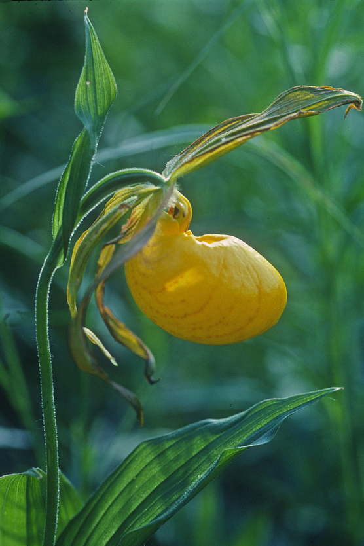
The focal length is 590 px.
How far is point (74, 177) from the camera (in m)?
0.131
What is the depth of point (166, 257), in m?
0.151
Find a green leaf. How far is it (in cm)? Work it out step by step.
Position in the image: (88, 139)
Edges: (64, 257), (86, 12)
Size in the image = sqrt((86 - 64)**2 + (257 - 12)**2) = 246 px
True size ~ 5.5 cm
Distance from the camera = focal length * true size / size in the image = 590 * 5.5 / 246 = 13.2 cm
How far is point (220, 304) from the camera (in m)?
0.145
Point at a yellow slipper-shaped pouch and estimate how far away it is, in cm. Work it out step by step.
Position in the image: (203, 283)
Edges: (139, 252), (278, 317)
Size in the image = sqrt((278 - 139)**2 + (317 - 252)**2) = 153 px
True size ~ 3.8 cm
Distance from the camera = focal length * true size / size in the image = 590 * 3.8 / 153 = 14.7 cm
